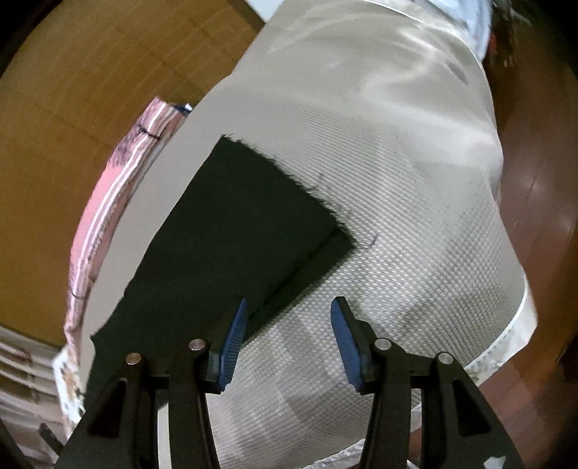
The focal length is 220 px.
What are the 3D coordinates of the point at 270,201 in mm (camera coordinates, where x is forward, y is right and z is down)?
(188, -15, -37)

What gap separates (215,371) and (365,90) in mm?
289

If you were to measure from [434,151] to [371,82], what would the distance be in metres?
0.15

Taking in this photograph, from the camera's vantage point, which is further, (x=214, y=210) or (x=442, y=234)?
(x=214, y=210)

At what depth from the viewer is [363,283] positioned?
0.13 m

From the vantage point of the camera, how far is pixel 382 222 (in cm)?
13.6

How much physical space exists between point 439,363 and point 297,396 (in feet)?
0.32

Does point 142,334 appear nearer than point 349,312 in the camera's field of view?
No

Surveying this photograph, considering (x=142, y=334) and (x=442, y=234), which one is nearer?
(x=442, y=234)

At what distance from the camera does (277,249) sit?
0.553 feet

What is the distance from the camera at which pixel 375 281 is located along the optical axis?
127mm

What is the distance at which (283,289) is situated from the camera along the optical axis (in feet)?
0.51

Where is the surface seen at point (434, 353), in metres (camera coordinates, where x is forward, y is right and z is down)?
(0.094, 0.082, 0.060)

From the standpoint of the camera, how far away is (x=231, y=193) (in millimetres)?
222

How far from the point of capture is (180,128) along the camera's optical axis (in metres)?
0.42

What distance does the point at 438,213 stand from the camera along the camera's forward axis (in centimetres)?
11.8

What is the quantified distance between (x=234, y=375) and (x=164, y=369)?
106 mm

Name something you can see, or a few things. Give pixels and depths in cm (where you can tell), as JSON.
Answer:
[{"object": "bed sheet", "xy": [397, 180], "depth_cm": 13.9}, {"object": "brown floor", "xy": [535, 217]}]
